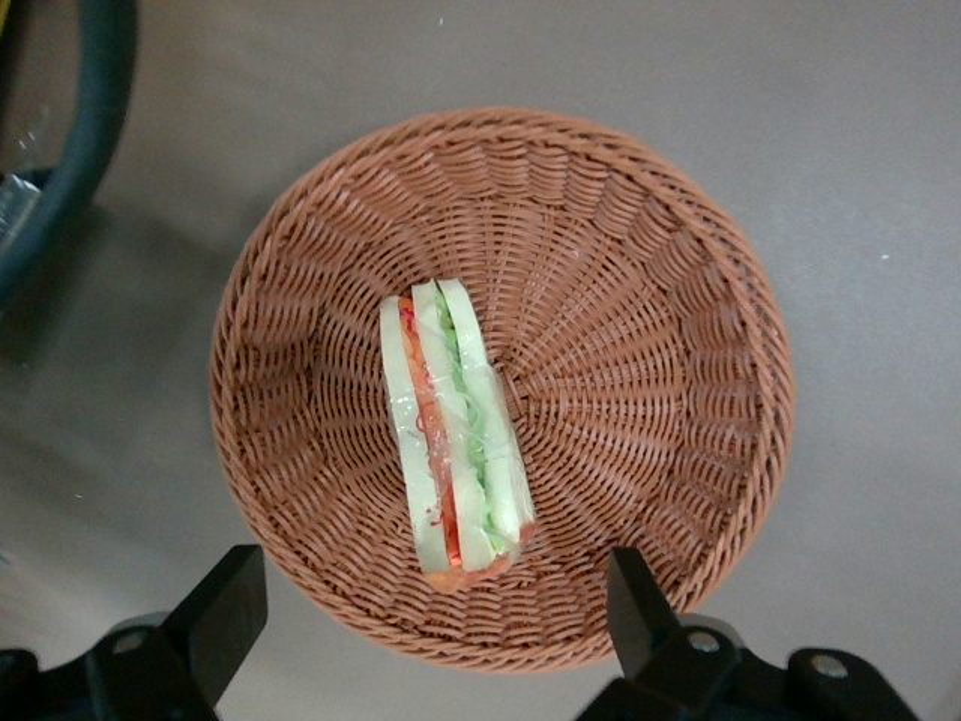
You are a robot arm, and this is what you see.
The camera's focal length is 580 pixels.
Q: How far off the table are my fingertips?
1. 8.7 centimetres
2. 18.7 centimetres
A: 2.
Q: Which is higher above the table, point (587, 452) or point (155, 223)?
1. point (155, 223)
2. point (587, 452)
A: 2.
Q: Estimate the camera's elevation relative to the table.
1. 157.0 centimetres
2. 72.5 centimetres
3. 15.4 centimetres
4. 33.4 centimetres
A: 4.
